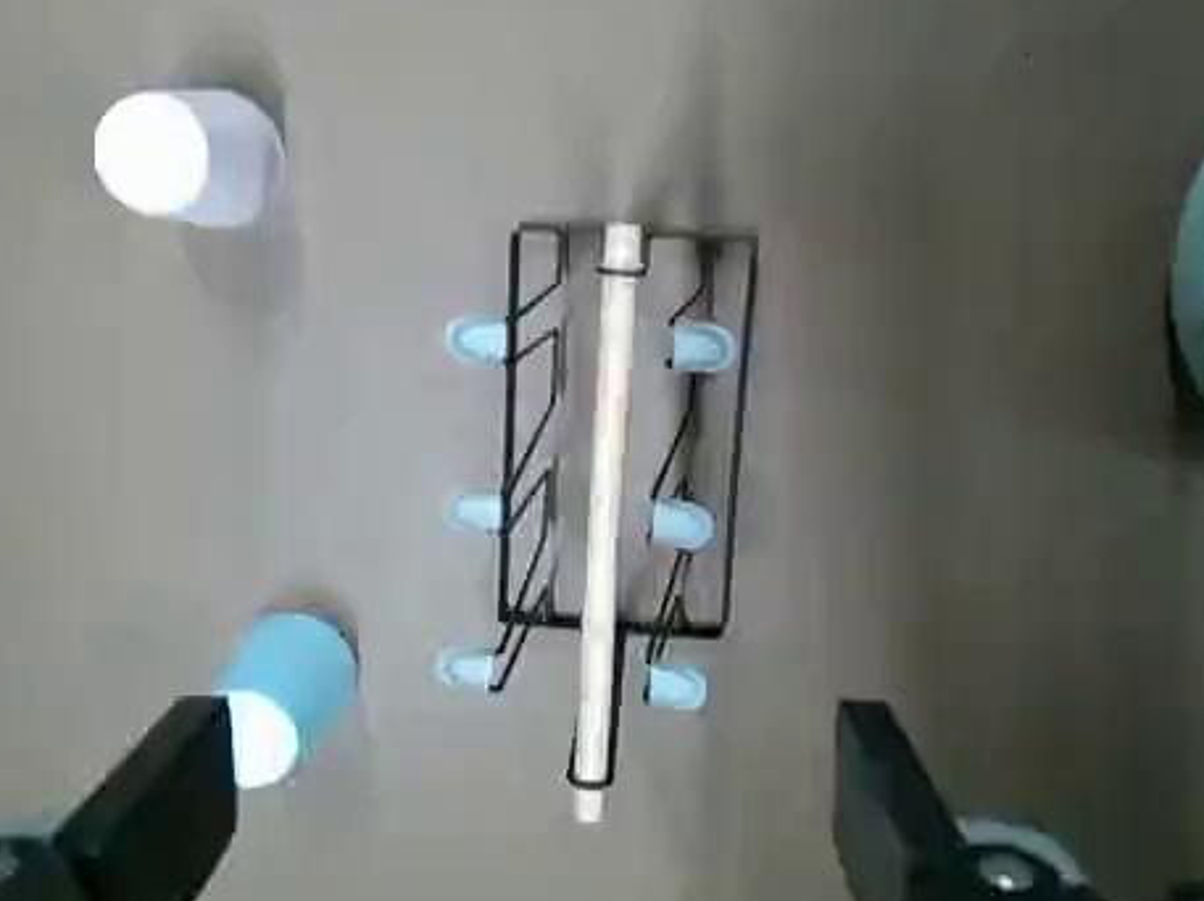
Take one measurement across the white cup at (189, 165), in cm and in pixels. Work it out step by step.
True size ≈ 6.3 cm
Edge pixels: (189, 90), (189, 222)
Apparent size = 222 - 90 = 132 px
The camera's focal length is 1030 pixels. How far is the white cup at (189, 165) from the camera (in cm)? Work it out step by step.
Depth = focal length × true size / apparent size = 1030 × 6.3 / 132 = 49.2 cm
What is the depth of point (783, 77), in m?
0.543
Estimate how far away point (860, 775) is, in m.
0.123
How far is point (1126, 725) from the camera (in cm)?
59.7
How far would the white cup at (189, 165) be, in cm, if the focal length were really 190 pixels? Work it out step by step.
Depth = focal length × true size / apparent size = 190 × 6.3 / 132 = 9.1 cm
